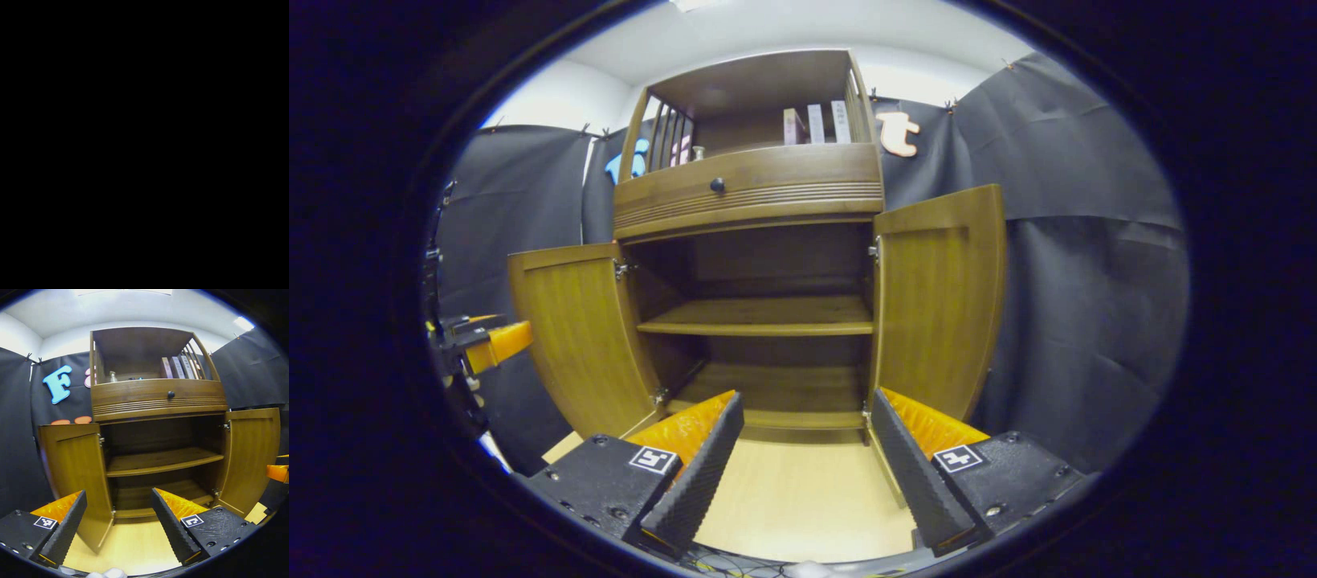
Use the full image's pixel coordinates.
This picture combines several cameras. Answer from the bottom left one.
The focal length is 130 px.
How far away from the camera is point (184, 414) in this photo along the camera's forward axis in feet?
1.450

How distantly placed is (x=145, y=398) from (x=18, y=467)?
0.837 meters

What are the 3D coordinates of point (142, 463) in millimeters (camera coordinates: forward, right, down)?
(535, -7, 144)

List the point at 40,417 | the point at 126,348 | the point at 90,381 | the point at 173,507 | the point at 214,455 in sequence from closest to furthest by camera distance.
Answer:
the point at 173,507, the point at 90,381, the point at 214,455, the point at 126,348, the point at 40,417

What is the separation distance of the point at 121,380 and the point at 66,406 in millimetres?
437

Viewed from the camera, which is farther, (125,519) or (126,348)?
(126,348)

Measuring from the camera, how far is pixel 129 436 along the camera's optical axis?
76.1 centimetres

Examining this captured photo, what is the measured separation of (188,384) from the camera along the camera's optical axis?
437mm

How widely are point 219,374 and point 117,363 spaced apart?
996 mm

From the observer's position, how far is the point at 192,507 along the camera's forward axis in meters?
0.091

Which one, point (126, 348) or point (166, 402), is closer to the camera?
point (166, 402)

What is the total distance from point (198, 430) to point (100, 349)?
805 millimetres

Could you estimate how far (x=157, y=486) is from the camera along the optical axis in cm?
76.9

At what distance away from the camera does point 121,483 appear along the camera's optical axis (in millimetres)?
760

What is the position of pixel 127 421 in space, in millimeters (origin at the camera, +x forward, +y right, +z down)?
(413, -55, -45)

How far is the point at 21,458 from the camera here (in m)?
0.509

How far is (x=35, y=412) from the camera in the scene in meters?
0.666
